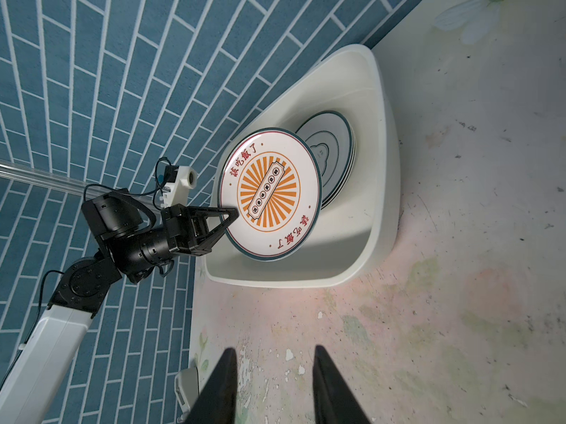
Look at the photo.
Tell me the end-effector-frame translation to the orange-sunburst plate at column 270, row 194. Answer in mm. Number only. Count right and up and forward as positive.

(6, -43, 278)

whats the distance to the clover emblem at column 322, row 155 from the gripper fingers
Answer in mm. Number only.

394

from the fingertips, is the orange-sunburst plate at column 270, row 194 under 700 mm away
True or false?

true

